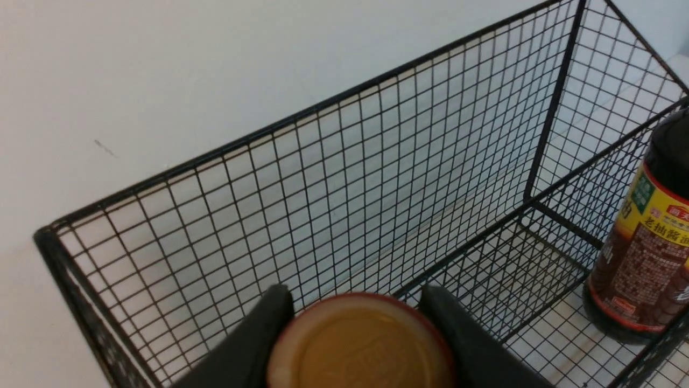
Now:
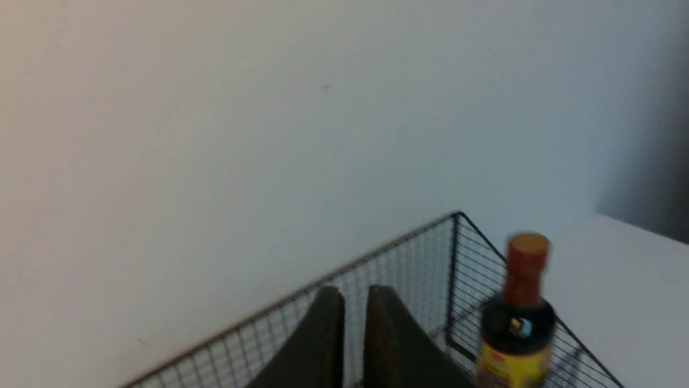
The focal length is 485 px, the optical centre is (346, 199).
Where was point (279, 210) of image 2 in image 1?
out of view
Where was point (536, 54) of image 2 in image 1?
out of view
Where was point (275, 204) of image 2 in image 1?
out of view
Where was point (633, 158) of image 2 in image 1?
out of view
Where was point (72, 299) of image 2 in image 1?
out of view
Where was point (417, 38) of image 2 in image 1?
out of view
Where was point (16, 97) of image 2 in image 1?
out of view
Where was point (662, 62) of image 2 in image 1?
out of view
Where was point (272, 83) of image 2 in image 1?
out of view
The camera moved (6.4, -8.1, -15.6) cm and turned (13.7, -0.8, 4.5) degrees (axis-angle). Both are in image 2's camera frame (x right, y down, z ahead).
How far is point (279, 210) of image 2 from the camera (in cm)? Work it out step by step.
Match in image 1: out of view, so can't triangulate
Estimated depth ≈ 44.1 cm
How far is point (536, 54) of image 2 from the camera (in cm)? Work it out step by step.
Match in image 1: out of view, so can't triangulate
Estimated depth ≈ 61.8 cm
